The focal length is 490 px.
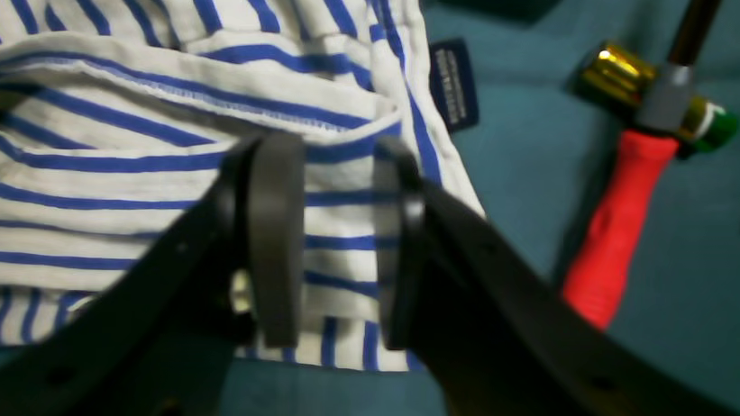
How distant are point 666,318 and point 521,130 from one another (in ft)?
0.30

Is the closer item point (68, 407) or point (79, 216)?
point (68, 407)

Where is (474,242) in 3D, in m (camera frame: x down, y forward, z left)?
(0.006, 0.084, -0.017)

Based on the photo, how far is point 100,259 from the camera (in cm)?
19.2

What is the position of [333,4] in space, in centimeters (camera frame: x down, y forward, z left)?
(-6.4, 15.3, 1.2)

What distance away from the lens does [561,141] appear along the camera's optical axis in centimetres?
18.2

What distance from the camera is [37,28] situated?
18.6 cm

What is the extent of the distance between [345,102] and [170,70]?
0.06 metres

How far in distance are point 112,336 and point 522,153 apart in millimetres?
156

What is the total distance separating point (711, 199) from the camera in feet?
0.59

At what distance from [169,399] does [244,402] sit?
0.17 metres

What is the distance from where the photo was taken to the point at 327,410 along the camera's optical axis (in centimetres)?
22.0

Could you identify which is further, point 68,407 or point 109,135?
point 109,135

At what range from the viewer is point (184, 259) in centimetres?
7.7

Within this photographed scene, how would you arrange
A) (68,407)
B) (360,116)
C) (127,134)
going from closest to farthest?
(68,407) → (360,116) → (127,134)

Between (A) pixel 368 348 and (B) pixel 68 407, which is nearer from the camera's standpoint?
(B) pixel 68 407

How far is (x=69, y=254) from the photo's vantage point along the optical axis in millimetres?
191

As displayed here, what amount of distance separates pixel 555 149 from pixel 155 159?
5.78 inches

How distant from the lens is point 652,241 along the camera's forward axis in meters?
0.19

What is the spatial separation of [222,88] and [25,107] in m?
0.09

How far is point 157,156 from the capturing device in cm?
17.9

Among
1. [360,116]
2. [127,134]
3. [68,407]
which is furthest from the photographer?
[127,134]

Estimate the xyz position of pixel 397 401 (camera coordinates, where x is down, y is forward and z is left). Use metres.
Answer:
(0.083, 0.215, -0.011)
